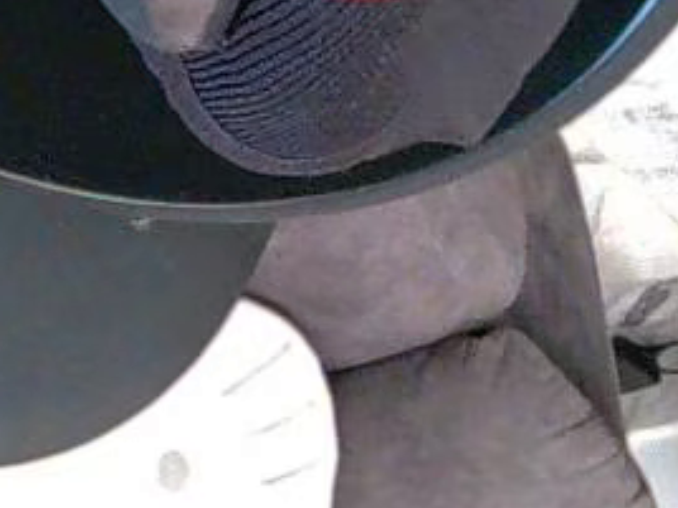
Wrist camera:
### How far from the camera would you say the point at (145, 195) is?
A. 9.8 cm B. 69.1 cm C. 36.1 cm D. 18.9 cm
C

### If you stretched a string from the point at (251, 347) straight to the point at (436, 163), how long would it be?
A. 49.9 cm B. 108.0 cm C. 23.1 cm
A

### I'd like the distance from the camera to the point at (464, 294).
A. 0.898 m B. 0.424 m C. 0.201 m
A

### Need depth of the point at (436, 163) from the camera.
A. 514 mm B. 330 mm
B

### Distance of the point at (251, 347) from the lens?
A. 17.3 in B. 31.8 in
B

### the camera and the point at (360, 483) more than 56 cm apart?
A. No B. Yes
B

